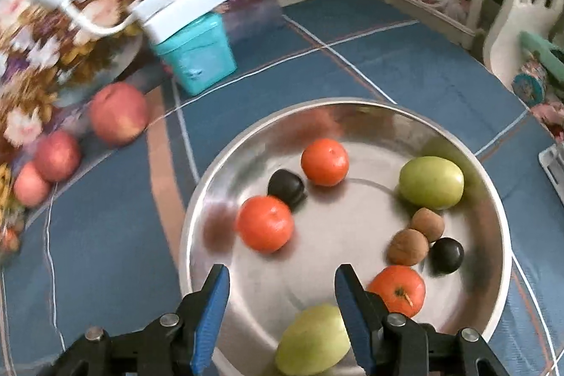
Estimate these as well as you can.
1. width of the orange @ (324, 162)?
3.6 cm
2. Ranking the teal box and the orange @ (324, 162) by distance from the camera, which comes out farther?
the teal box
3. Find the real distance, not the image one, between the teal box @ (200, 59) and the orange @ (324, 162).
19.4 cm
